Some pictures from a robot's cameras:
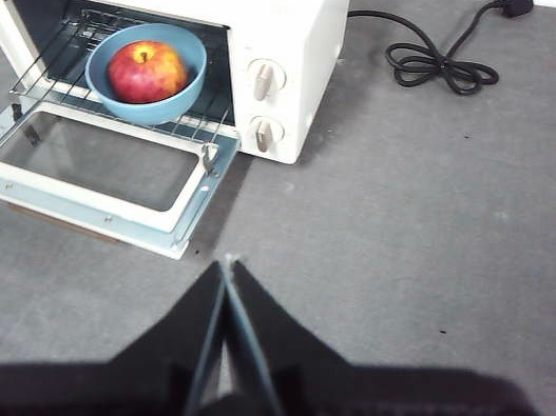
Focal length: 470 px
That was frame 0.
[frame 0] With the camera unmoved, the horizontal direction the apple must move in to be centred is right.
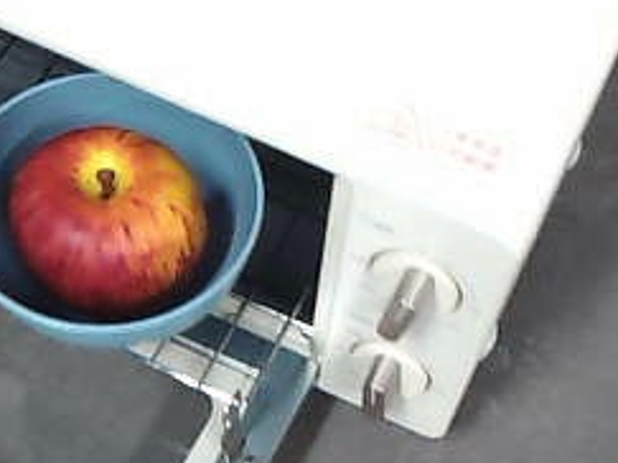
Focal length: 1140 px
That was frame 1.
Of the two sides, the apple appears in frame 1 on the left.
